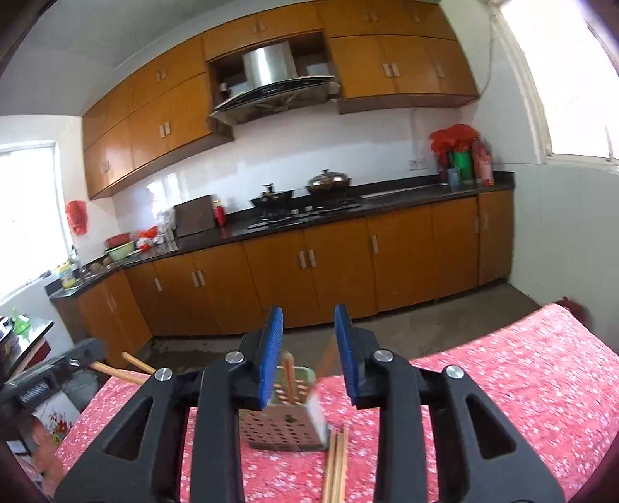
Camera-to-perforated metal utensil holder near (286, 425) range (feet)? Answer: About 0.8 feet.
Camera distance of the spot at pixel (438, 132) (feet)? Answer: About 5.2 feet.
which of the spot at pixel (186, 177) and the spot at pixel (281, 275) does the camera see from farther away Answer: The spot at pixel (186, 177).
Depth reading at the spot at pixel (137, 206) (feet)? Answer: About 6.6 feet.
